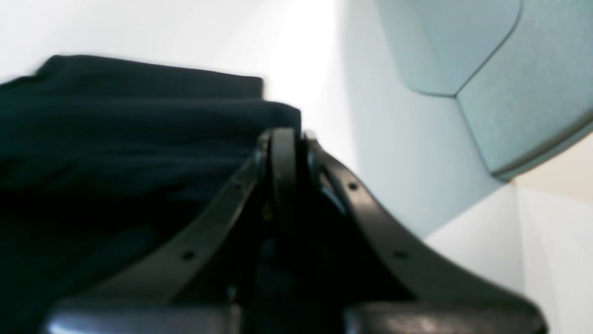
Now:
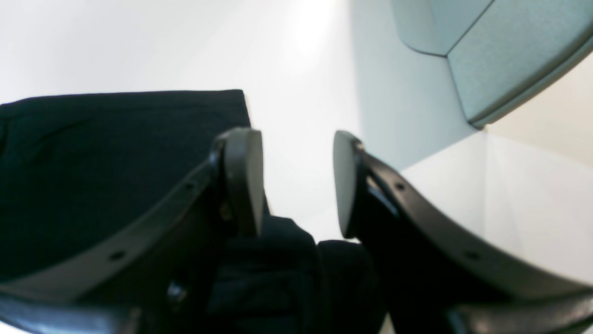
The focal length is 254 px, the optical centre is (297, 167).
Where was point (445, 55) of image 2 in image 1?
[454, 96]
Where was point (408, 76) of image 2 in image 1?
[415, 124]
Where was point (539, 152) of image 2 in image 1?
[578, 204]
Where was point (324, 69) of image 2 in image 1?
[318, 124]
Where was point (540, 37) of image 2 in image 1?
[574, 83]
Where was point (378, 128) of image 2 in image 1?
[385, 193]
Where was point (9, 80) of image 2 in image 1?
out of view
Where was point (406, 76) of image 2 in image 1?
[413, 124]
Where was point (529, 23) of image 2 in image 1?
[556, 65]
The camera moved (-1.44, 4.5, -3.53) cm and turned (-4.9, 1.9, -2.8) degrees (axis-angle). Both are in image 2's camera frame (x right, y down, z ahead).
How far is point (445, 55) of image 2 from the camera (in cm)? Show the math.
Match in image 1: (454, 96)
Lens distortion: small
Corrected for the turn = (454, 96) rotated by (4.9, -1.9, 2.8) degrees = (450, 81)
Parallax in y = 81 − 55 = 26 px
Pixels from centre = 81 − 167 = -86 px
Depth = (focal length × move down − pixels from centre × move ahead) ÷ parallax = (254 × 4.5 − (-86) × (-3.53)) ÷ 26 = (1143 − 303.58) ÷ 26 = 839.42 ÷ 26 = 32.3 cm
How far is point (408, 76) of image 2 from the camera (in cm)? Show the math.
Match in image 1: (415, 124)
Lens distortion: small
Corrected for the turn = (415, 124) rotated by (4.9, -1.9, 2.8) degrees = (409, 108)
Parallax in y = 108 − 76 = 32 px
Pixels from centre = 108 − 167 = -59 px
Depth = (focal length × move down − pixels from centre × move ahead) ÷ parallax = (254 × 4.5 − (-59) × (-3.53)) ÷ 32 = (1143 − 208.27) ÷ 32 = 934.73 ÷ 32 = 29.2 cm
